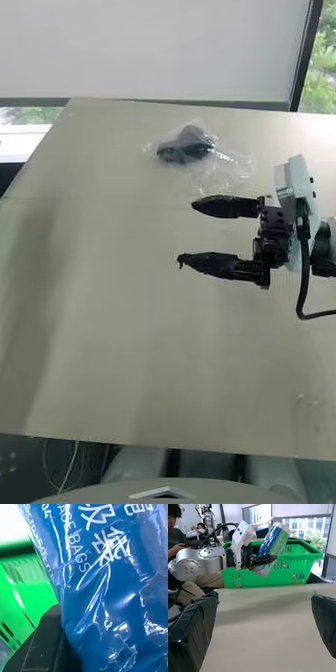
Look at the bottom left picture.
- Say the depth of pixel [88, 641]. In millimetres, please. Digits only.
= 65
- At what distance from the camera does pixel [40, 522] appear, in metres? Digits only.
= 0.07
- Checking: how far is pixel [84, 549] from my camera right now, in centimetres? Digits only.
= 7
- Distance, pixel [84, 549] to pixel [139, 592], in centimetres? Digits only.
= 2
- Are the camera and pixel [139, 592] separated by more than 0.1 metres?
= No.
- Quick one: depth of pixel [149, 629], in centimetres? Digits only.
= 6
